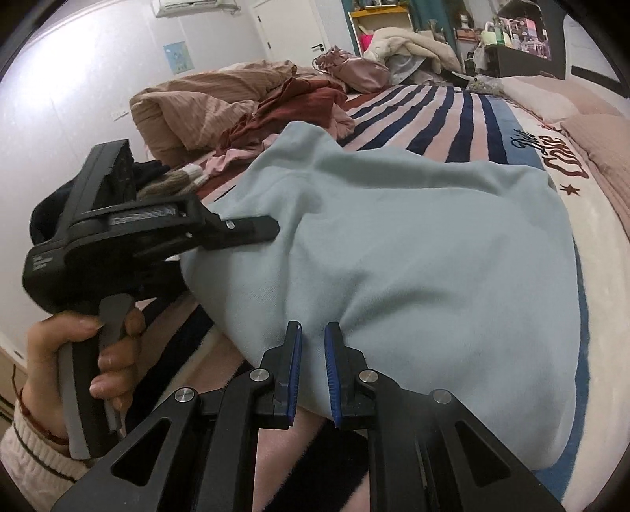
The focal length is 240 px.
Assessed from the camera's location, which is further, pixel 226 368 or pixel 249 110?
pixel 249 110

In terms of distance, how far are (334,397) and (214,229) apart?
107 millimetres

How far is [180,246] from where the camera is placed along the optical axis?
125 mm

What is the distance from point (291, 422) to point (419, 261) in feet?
0.350

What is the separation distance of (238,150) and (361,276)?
0.375 meters

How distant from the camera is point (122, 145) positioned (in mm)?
114

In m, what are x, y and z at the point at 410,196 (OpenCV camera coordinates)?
(0.085, -0.060, 0.186)

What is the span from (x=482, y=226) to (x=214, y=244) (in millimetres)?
180

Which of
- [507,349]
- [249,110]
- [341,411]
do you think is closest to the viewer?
[341,411]

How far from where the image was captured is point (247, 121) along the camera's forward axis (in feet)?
1.295

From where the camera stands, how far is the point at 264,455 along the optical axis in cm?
9.7

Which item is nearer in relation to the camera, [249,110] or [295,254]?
[295,254]

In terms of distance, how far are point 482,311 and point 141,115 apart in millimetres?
751

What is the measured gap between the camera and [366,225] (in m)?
0.169

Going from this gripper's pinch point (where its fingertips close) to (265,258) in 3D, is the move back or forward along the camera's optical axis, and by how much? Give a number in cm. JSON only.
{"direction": "forward", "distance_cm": 2.0}

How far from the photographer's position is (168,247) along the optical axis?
120 mm

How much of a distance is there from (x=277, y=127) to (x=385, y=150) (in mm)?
219

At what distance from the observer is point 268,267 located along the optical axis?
0.145 metres

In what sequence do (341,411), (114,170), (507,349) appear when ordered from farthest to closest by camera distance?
(114,170)
(507,349)
(341,411)

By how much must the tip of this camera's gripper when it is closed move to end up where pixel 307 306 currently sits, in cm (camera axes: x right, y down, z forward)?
(-0.2, -1.6, 0.2)

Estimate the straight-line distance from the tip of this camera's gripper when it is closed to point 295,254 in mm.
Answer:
53

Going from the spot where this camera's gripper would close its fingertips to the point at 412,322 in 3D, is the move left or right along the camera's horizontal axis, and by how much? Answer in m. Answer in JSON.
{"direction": "right", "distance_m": 0.051}

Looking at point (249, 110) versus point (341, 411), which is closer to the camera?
point (341, 411)

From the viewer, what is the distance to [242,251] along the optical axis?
152 mm

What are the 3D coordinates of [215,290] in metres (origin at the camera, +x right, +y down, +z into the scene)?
(-0.059, 0.014, 0.144)

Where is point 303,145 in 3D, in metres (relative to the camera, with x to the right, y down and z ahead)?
(-0.007, -0.151, 0.273)

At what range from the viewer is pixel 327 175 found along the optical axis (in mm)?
247
